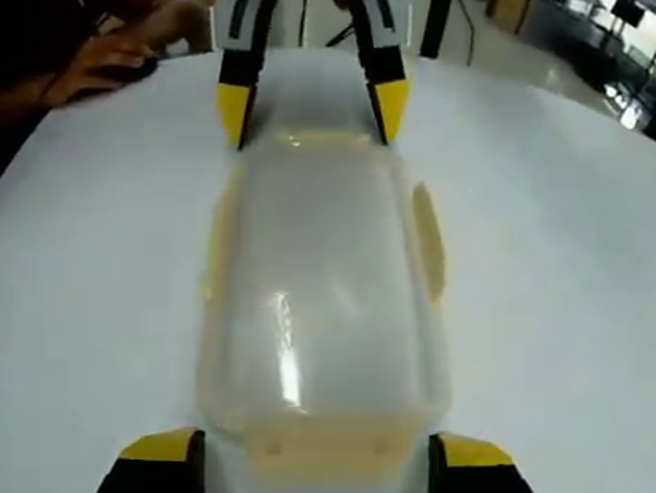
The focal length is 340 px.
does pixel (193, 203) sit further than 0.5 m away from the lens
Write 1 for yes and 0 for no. 0
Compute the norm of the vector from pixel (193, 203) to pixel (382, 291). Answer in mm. approximately 122 mm
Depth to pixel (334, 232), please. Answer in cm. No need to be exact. approximately 18 cm
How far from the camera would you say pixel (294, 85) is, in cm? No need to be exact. approximately 29 cm
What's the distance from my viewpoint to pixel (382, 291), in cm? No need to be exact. approximately 16 cm
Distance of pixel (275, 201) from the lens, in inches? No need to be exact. approximately 8 in
